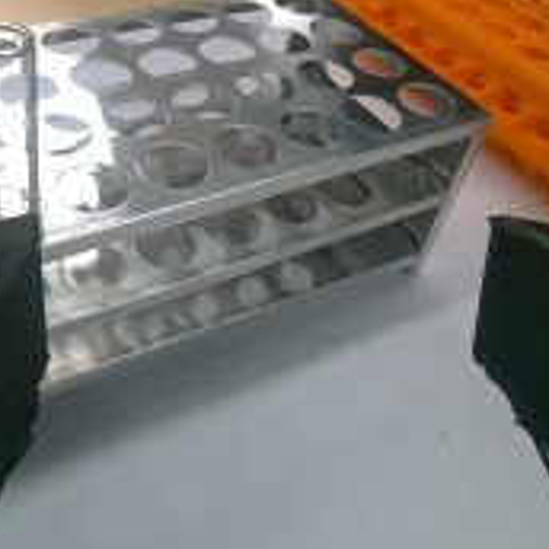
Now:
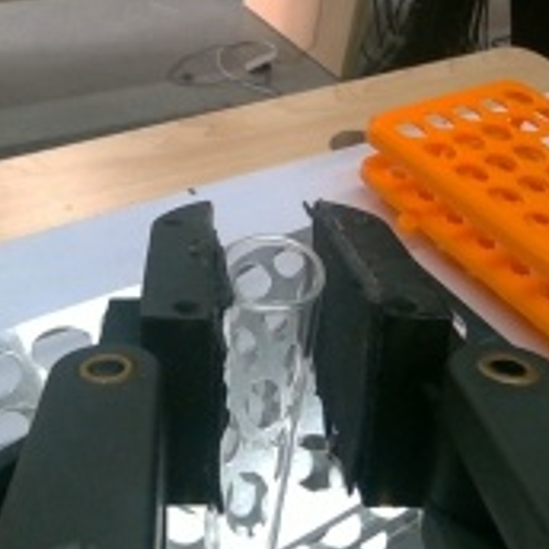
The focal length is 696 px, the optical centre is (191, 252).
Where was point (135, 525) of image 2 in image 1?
on the gripper
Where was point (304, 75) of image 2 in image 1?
hidden
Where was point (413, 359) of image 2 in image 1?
on the gripper
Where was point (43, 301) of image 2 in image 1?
out of view
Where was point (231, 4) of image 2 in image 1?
out of view
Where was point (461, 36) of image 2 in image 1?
out of view
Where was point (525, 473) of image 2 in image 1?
on the gripper
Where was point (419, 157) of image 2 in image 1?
out of view
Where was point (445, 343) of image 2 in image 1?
on the gripper
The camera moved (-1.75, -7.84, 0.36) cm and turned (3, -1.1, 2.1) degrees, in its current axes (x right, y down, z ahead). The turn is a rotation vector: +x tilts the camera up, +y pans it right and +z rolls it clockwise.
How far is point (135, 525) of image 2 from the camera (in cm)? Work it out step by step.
Match in image 1: it moves with the camera, so can't triangulate
Depth: about 5.4 cm
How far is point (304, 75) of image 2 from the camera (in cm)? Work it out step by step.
Match in image 1: hidden, so can't triangulate
Depth: about 189.5 cm
